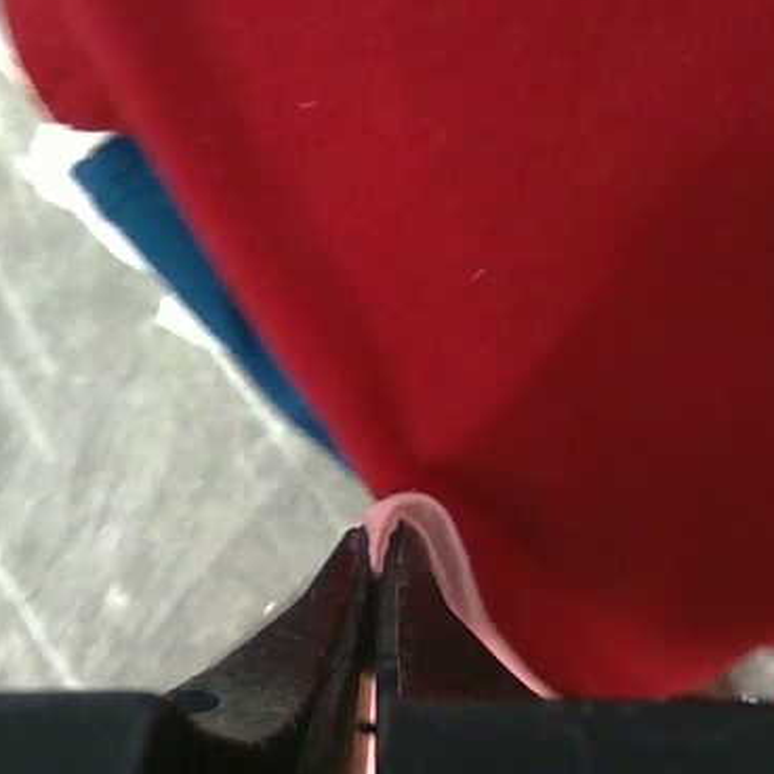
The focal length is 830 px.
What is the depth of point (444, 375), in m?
0.136
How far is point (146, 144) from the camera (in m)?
0.136
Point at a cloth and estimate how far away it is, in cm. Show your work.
Location: (123, 186)
Endpoints: (95, 147), (301, 429)
Apparent size = sqrt((301 - 95)^2 + (429 - 147)^2) = 349 px
Real size ≈ 7.6 cm
Depth = focal length * real size / apparent size = 830 * 7.6 / 349 = 18.1 cm
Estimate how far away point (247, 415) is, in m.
0.230
